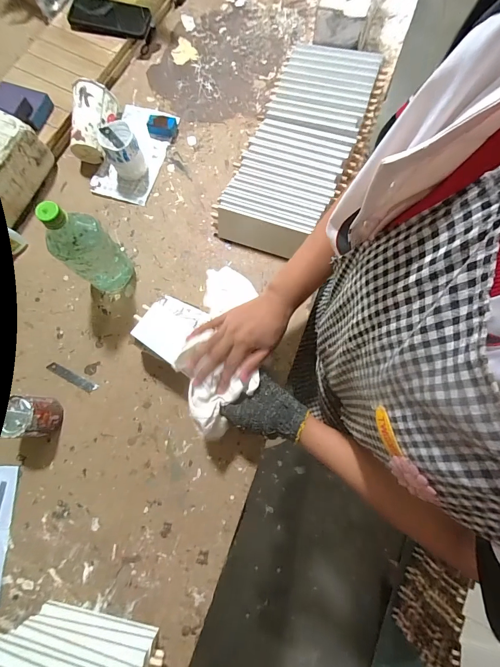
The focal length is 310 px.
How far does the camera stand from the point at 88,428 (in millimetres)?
539

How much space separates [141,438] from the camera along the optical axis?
531mm

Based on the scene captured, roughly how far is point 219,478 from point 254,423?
13.6cm

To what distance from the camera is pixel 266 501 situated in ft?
4.13

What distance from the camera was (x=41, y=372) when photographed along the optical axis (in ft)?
1.87

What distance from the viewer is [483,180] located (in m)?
0.18

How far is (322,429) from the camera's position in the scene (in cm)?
43.5

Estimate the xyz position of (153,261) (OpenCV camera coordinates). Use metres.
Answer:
(-0.187, -0.140, 0.613)

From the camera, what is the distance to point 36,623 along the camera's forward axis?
434mm

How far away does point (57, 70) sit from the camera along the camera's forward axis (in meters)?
0.70

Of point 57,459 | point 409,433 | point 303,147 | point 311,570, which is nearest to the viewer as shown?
point 409,433

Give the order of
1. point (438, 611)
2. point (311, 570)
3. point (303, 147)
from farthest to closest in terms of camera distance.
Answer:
point (311, 570)
point (438, 611)
point (303, 147)

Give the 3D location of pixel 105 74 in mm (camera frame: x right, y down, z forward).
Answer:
(-330, -589, 716)

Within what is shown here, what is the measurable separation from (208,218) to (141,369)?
0.32m

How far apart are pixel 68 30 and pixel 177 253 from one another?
0.64 meters

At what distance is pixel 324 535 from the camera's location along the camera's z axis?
50.97 inches

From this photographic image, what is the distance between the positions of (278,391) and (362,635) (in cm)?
131.9

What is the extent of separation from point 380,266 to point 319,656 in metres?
1.49

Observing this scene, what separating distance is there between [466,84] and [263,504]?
1.35 metres

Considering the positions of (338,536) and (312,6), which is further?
(338,536)

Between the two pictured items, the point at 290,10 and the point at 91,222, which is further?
the point at 290,10

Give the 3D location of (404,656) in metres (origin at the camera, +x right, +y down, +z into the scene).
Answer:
(0.525, 1.096, 1.069)

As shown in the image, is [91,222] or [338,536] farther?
[338,536]
